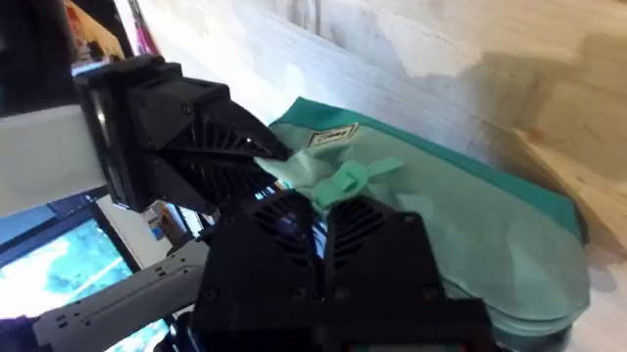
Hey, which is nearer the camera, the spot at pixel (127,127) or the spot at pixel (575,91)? the spot at pixel (575,91)
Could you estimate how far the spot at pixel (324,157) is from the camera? 8.0 in
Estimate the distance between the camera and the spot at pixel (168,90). 9.1 in
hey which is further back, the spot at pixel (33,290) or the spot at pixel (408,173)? the spot at pixel (33,290)
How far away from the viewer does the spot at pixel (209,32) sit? 18.6 in
